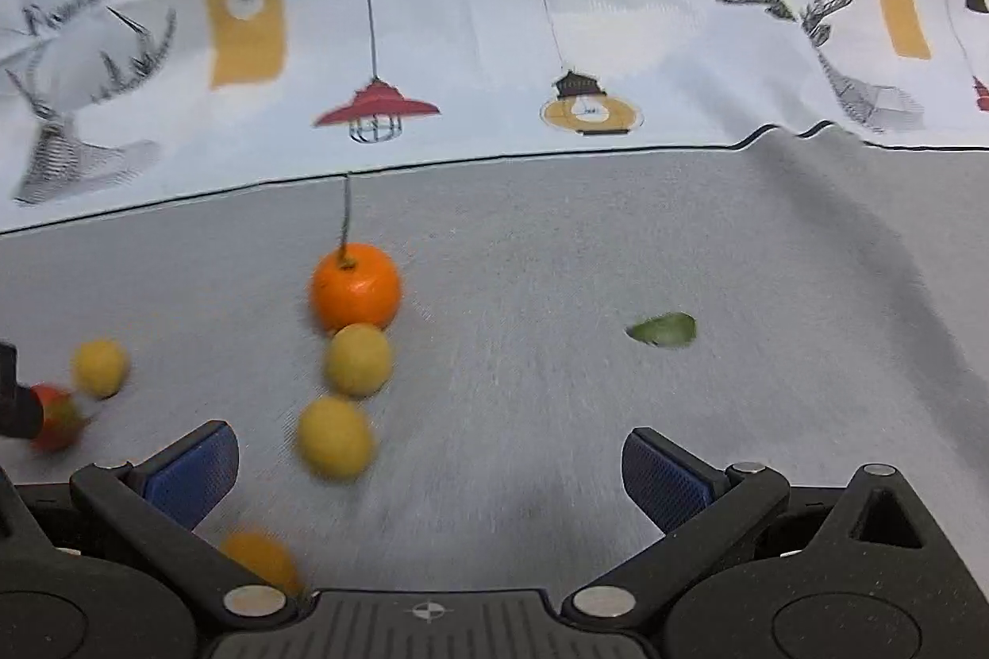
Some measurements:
To grasp the mandarin, the gripper must open about 4 cm.
From where the picture was taken, the tomato is about 21 cm away.
From the viewpoint of this photo, the mandarin is 23 cm away.
